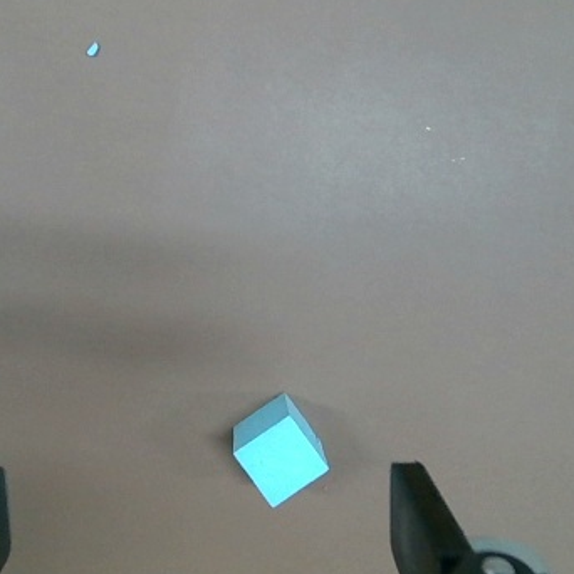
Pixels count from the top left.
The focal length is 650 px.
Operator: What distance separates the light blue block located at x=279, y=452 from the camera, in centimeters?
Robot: Its depth is about 53.8 centimeters.
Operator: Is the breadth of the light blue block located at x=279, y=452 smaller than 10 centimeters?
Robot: yes
